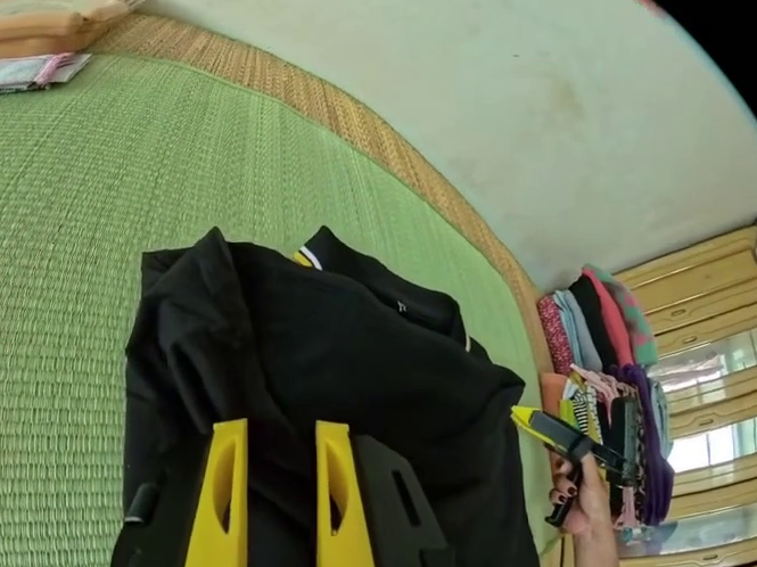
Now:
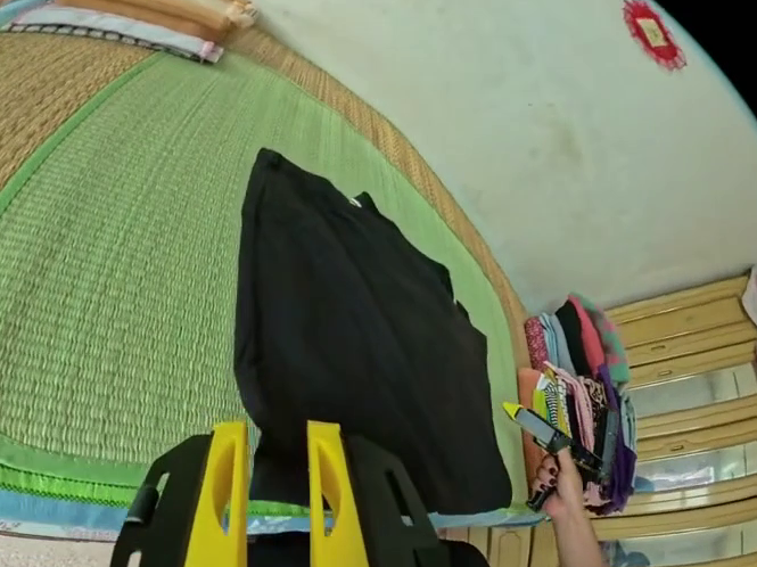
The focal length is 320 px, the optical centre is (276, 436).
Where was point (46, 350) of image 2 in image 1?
out of view
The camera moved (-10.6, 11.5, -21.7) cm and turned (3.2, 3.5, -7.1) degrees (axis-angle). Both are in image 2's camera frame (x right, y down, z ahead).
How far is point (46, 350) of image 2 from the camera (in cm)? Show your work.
Same point in image 1: out of view, so can't triangulate
Depth by eye ≈ 20.7 cm
